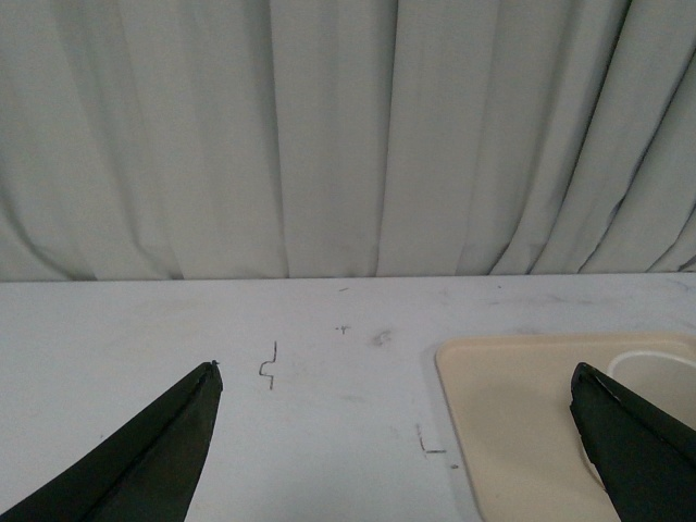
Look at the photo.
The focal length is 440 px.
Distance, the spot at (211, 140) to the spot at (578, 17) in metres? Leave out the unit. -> 0.383
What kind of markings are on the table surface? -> Short, thin dark lines and smudges
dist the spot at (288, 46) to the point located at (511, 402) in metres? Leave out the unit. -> 0.397
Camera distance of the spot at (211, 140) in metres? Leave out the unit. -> 0.461
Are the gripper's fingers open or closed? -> The gripper is open, with a wide gap between its fingers.
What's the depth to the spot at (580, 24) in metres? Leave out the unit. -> 0.413
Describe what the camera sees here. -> A white table stands in front of a pleated grey curtain, with a few dark marks on its surface. On the right is a beige tray holding a round item with a pale rim, partly hidden by one of the two dark gripper fingers.
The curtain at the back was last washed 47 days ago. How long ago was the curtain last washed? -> 47 days ago
